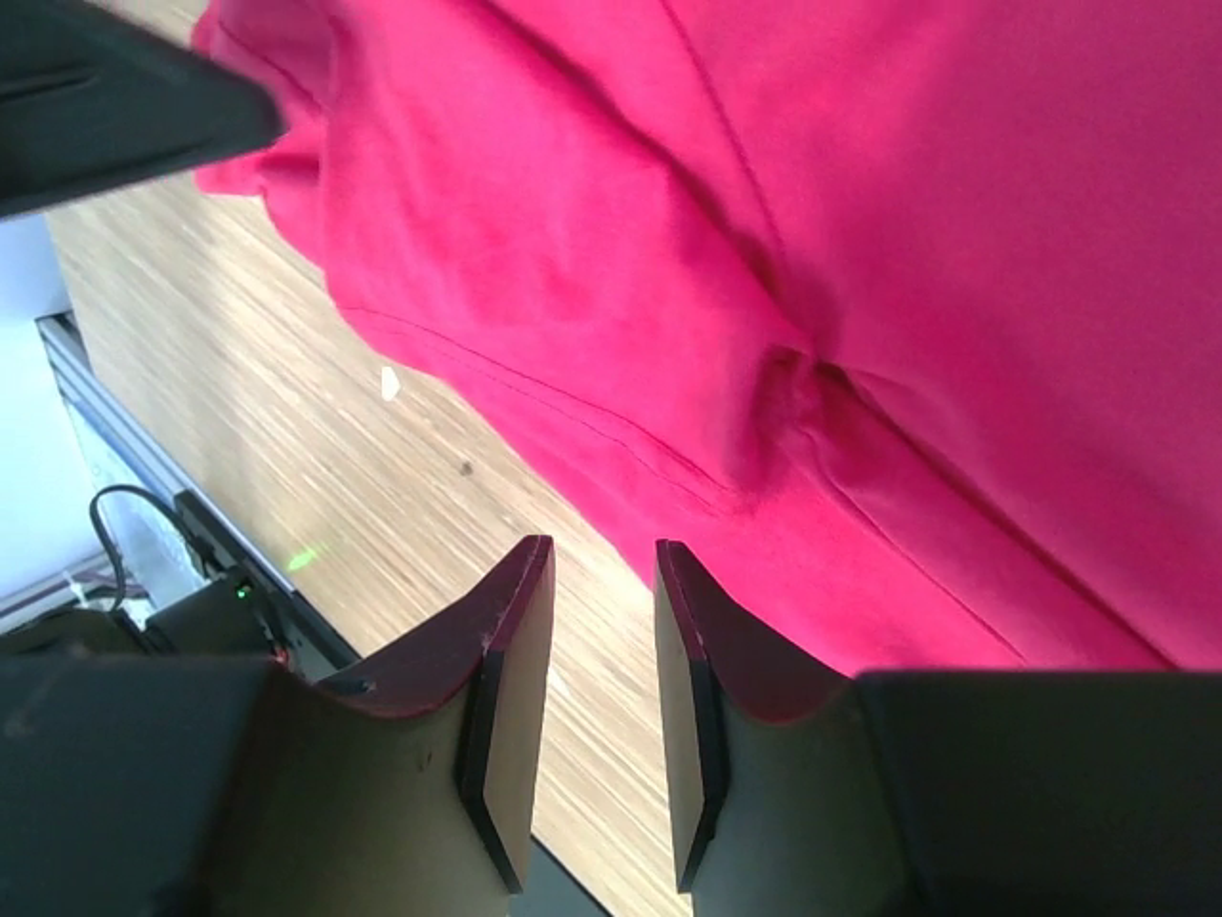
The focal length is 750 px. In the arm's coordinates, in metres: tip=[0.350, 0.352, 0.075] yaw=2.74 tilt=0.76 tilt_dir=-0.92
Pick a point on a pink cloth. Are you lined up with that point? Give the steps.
Pink cloth: at (833, 291)
Spot straight below the gripper: (712, 467)
Offset right in the image ~ 0.019 m
Offset up in the image ~ 0.044 m
Image right, in the arm's axes = (cos(yaw), sin(yaw)) = (cos(2.74), sin(2.74)) = (-0.920, 0.391)
Image up, in the arm's axes = (-sin(yaw), cos(yaw)) = (-0.391, -0.920)
Move = offset right * image right + offset up * image up = 0.019 * (-0.920, 0.391) + 0.044 * (-0.391, -0.920) = (-0.035, -0.033) m
New position = tip + move = (0.350, 0.352) + (-0.035, -0.033) = (0.315, 0.319) m
Distance to move = sqrt((-0.035)**2 + (-0.033)**2) = 0.048 m
Lined up (within 0.02 m)? 0.048 >= 0.02, so no
